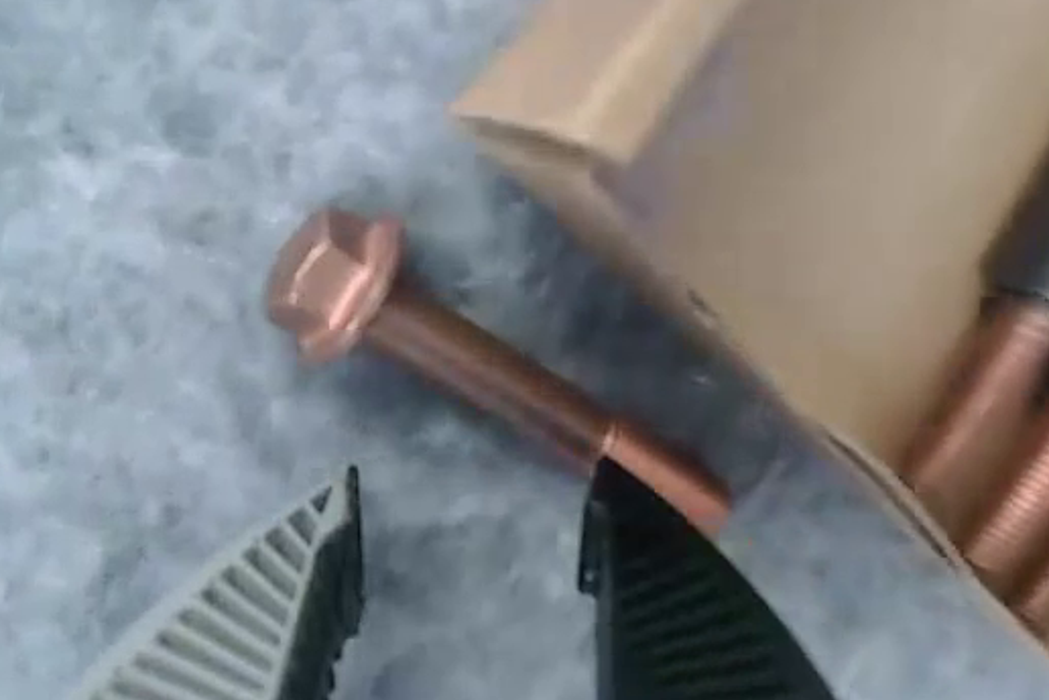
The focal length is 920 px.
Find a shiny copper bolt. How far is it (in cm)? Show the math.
Pixel: (995, 383)
Endpoints: (925, 501), (1041, 300)
Span in the image = sqrt((1041 - 925)^2 + (501 - 300)^2) = 232 px
Real span ≈ 3.8 cm
Distance from the camera = focal length * real span / span in the image = 920 * 3.8 / 232 = 15.1 cm
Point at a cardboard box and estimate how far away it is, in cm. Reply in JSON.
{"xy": [791, 110], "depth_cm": 14.5}
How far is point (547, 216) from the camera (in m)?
0.137
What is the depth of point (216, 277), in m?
0.126
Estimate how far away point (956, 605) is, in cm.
17.3
